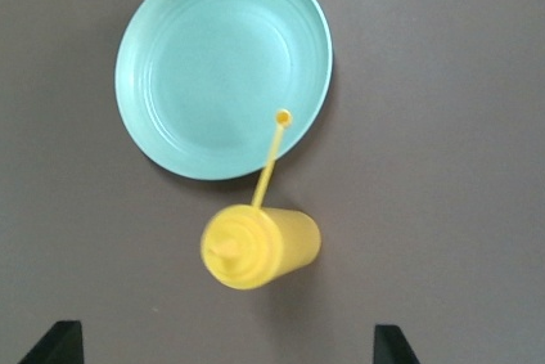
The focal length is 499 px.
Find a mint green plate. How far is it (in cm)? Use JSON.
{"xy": [223, 66], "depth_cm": 44.9}
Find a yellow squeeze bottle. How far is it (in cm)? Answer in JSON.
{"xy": [258, 247], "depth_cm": 27.1}
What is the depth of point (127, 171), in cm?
46.6
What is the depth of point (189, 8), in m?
0.460
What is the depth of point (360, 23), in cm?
42.6
